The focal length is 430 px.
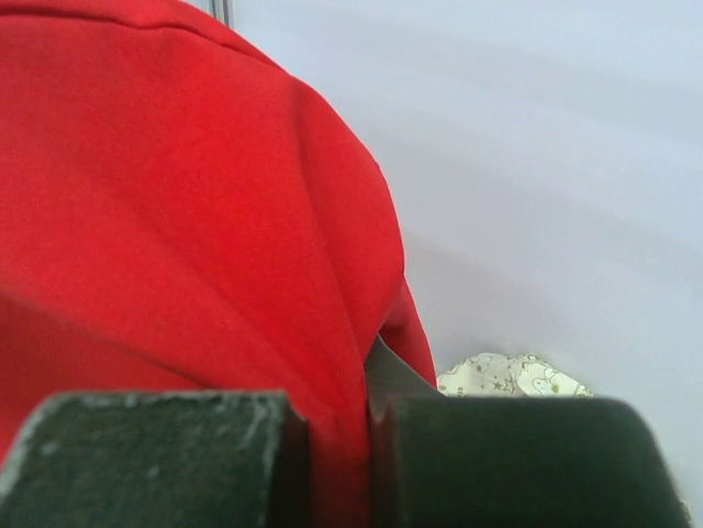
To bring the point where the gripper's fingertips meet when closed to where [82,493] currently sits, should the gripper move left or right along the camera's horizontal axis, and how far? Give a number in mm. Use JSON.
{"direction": "left", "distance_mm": 17}

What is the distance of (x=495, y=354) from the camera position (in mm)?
710

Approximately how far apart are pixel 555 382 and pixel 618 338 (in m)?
0.110

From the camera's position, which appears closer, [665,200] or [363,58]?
[665,200]

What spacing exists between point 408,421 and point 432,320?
2.503 feet

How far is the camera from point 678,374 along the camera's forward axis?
21.40 inches

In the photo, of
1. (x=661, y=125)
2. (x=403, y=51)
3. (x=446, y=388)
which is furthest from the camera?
(x=446, y=388)

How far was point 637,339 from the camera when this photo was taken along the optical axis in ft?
1.823

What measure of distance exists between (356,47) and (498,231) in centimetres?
33.6

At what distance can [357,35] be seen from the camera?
60.8 centimetres

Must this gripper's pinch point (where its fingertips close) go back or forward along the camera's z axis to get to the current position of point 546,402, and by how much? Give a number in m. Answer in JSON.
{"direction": "back", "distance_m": 0.116}

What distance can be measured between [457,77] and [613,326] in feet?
1.271

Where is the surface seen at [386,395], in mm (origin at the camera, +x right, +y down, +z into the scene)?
(6, 23, 76)

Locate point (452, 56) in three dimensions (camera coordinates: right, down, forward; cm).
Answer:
(12.5, -26.7, 53.9)

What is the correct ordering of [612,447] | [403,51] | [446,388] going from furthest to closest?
1. [446,388]
2. [403,51]
3. [612,447]

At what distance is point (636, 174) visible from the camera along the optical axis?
47.2 centimetres

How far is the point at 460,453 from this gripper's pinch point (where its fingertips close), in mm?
119

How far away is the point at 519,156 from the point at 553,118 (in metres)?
0.061

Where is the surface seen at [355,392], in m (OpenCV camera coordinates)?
(0.000, 0.022, 0.076)

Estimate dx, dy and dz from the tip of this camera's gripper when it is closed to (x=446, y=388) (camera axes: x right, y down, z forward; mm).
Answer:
(157, 186, 564)

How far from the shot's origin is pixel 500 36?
1.624 ft

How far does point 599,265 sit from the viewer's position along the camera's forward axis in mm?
541

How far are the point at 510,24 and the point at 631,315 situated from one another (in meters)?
0.387

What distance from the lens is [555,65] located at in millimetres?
473

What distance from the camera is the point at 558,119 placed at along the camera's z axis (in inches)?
19.53

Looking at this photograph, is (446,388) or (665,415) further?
(446,388)
